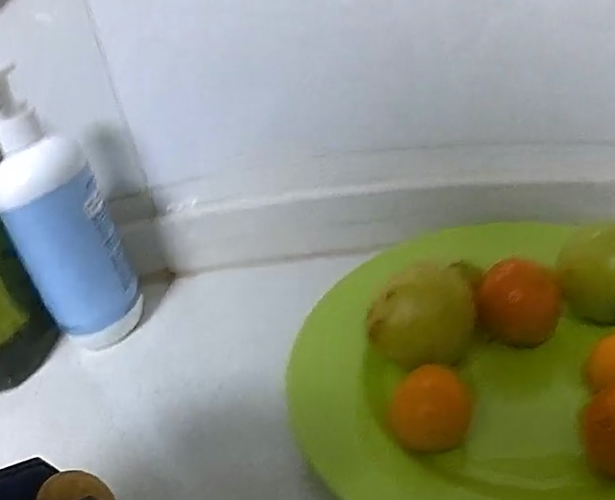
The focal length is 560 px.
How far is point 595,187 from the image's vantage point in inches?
12.45

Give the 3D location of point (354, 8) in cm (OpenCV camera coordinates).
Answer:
(2.3, -14.2, 30.5)

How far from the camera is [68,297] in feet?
1.05

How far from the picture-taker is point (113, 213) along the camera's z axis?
1.302 feet

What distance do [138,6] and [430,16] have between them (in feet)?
0.56

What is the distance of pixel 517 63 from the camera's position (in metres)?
0.30

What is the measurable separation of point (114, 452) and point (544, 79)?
31.4 centimetres

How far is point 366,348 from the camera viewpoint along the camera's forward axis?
0.874 ft

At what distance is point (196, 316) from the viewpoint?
1.150 ft

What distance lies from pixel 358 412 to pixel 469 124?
0.632ft

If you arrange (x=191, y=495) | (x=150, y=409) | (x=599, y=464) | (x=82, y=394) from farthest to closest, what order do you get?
(x=82, y=394)
(x=150, y=409)
(x=191, y=495)
(x=599, y=464)

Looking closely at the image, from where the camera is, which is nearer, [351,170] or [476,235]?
[476,235]

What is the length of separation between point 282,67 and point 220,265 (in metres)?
0.14

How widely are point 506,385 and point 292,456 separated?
0.10 metres

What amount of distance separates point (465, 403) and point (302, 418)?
0.223 feet

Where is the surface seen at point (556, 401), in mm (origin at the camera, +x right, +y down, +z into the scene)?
(108, 62, 221)

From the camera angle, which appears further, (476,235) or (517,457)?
(476,235)

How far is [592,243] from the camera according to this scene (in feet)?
0.80

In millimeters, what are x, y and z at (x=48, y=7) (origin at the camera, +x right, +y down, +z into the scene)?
(-169, -171, 323)

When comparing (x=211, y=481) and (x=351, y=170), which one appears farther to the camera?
(x=351, y=170)

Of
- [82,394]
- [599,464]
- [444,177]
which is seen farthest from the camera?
[444,177]

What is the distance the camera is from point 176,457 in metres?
0.25

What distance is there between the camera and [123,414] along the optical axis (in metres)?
0.28
